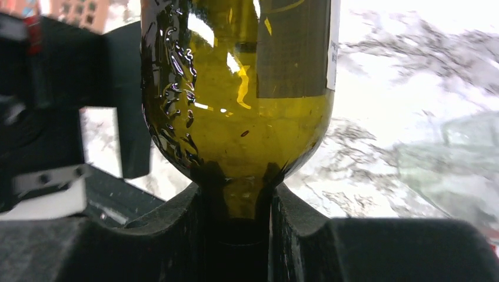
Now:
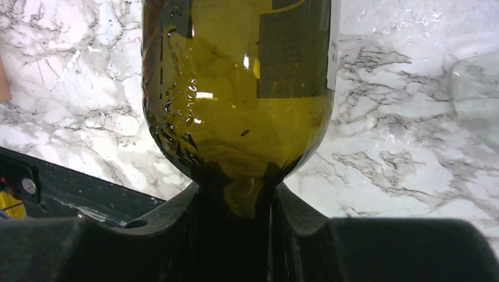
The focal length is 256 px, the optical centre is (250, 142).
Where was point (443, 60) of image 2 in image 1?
[394, 141]
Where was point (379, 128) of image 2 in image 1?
[354, 177]
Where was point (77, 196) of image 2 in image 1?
[106, 198]
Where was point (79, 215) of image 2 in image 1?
[102, 215]
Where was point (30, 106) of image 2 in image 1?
[99, 119]
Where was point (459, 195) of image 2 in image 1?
hidden
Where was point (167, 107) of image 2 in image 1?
moved
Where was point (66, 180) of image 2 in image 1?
[103, 182]
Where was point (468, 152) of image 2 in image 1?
[407, 202]
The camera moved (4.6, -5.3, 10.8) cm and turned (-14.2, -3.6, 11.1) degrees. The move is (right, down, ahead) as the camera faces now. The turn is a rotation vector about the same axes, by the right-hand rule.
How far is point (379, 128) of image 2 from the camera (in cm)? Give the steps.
Same point in image 1: (354, 177)
Lens distortion: small
Corrected for the turn = (354, 177) rotated by (14.2, 3.6, -11.1) degrees = (373, 91)
Disparity in y = 91 - 128 = -37 px
Pixels from centre = 91 - 142 = -51 px
Depth = (focal length * move down - pixels from centre * move ahead) / disparity = (256 * (-5.3) - (-51) * 10.8) / (-37) = (-1356.8 - (-550.8)) / (-37) = -806 / (-37) = 21.8 cm
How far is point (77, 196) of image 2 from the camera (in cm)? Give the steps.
Same point in image 1: (106, 198)
Lens distortion: small
Corrected for the turn = (106, 198) rotated by (14.2, 3.6, -11.1) degrees = (137, 157)
Disparity in x = 137 - 77 = 60 px
Pixels from centre = 137 - 250 = -113 px
Depth = (focal length * move right - pixels from centre * move ahead) / disparity = (256 * 4.6 - (-113) * 10.8) / 60 = (1177.6 - (-1220.4)) / 60 = 2398 / 60 = 40.0 cm
